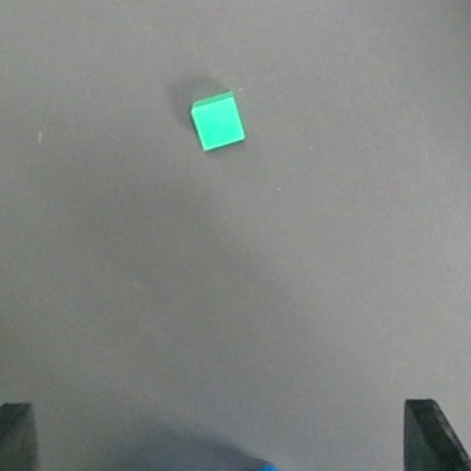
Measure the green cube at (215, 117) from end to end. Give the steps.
Physical span ~ 4.1 cm
Endpoints: (210, 98), (224, 145)
Span in pixels = sqrt((224 - 210)**2 + (145 - 98)**2) = 49 px
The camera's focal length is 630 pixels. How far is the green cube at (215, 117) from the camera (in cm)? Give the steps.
Depth = focal length * physical span / span in pixels = 630 * 4.1 / 49 = 52.7 cm
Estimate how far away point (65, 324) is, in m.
0.60
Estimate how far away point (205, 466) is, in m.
0.66
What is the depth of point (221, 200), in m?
0.57
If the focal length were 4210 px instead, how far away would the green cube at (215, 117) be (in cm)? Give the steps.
Depth = focal length * physical span / span in pixels = 4210 * 4.1 / 49 = 352.3 cm
